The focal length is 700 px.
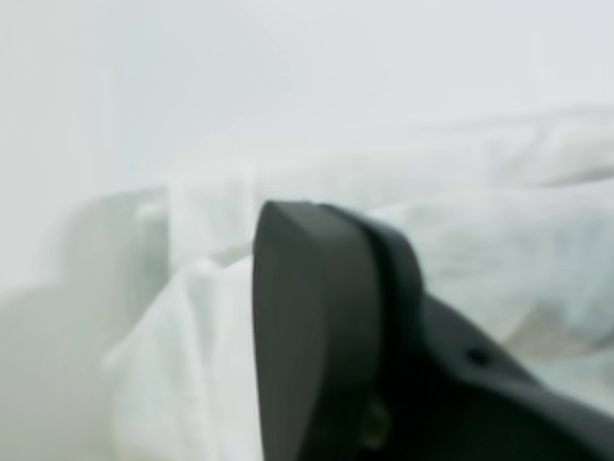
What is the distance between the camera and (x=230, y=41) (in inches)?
7.41

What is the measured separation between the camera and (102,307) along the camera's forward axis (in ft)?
0.585

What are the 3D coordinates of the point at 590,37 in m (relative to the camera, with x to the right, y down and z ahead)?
(0.068, -0.048, 0.201)

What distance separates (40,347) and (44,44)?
82 mm

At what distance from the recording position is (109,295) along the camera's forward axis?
7.03 inches

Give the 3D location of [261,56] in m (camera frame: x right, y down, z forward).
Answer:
(-0.013, -0.045, 0.189)

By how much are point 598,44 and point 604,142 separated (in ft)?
0.092

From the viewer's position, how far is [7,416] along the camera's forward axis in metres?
0.173

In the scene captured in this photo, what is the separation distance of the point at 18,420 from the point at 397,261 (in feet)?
0.434

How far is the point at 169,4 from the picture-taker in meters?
0.187

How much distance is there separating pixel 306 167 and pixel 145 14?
5.9 cm

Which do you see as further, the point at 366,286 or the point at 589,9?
the point at 589,9

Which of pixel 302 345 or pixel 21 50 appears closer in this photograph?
pixel 302 345

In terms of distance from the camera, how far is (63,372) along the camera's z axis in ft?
0.576

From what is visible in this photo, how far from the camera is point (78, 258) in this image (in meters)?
0.178

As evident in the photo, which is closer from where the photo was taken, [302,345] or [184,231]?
[302,345]

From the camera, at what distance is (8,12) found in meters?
0.180

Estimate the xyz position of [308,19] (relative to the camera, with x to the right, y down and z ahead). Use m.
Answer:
(-0.001, -0.054, 0.191)

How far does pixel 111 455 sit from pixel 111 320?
0.036 meters

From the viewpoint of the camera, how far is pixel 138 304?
17.9cm
